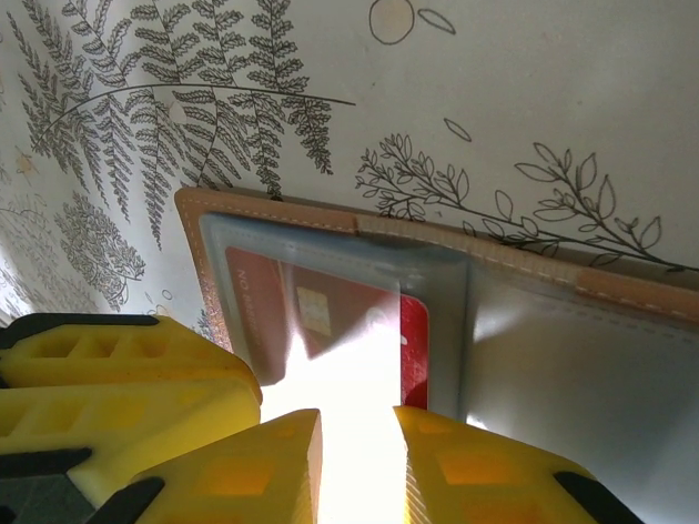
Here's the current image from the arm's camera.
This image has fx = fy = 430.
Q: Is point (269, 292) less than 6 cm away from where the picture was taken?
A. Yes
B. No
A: B.
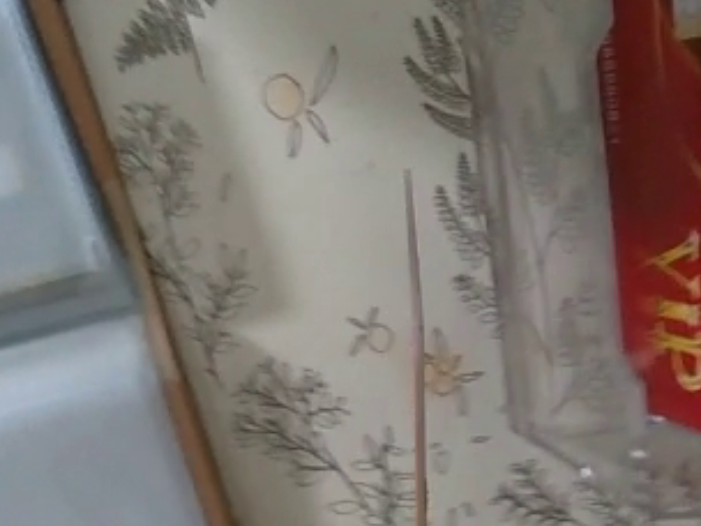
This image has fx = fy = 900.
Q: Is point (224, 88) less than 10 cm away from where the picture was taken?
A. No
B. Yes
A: A.
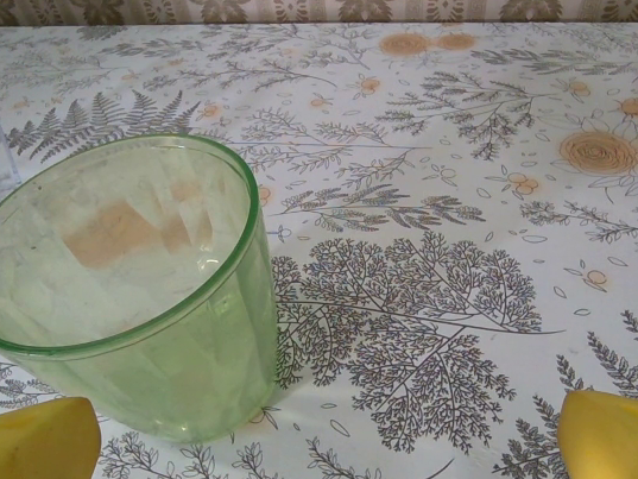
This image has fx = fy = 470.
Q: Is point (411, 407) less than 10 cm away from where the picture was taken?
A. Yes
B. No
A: B.
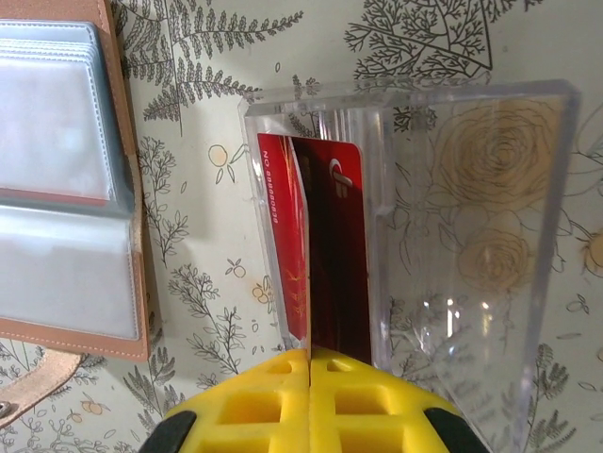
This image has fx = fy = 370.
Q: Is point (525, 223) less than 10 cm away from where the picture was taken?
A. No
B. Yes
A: A.
